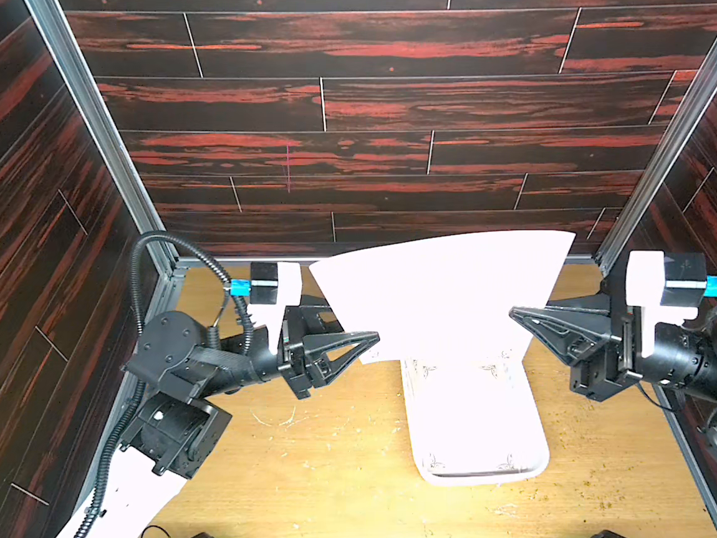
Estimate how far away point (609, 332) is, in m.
0.377
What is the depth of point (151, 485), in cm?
43.0
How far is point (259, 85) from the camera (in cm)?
88.2
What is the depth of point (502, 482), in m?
0.865
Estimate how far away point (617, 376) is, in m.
0.375
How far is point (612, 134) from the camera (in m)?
0.976
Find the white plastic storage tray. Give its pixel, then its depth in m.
(476, 420), 0.866 m
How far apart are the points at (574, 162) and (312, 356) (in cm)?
86.5
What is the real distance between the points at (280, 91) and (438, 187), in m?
0.413
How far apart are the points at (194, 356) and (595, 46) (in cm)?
88.0
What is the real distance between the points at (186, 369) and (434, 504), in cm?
59.9
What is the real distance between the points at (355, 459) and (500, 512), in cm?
28.4
